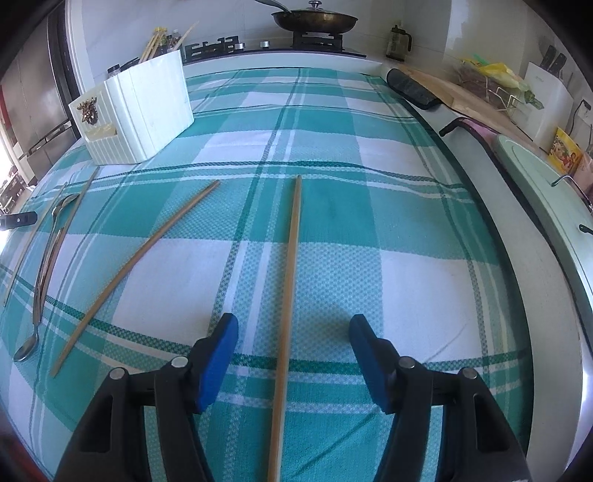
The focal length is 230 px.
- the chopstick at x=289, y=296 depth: 13.2 cm
